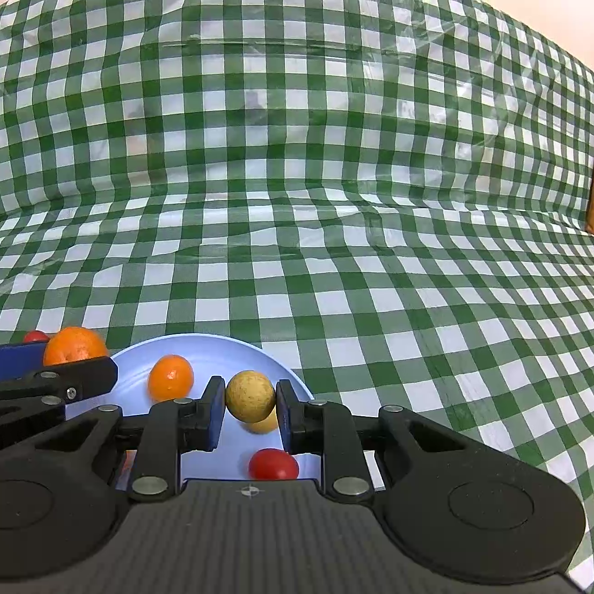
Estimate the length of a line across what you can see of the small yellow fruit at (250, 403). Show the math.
True size ≈ 2.3 cm
Opposite edges: (250, 370), (250, 424)
Size in the image = 424 − 370 = 54 px
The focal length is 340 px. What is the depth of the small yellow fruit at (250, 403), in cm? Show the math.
Distance = focal length × true size ÷ size in the image = 340 × 2.3 ÷ 54 = 14.5 cm
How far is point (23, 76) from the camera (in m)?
0.37
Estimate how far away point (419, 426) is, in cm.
7.9
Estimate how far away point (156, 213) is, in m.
0.47
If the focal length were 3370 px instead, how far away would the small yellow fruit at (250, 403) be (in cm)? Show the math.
Distance = focal length × true size ÷ size in the image = 3370 × 2.3 ÷ 54 = 143.5 cm
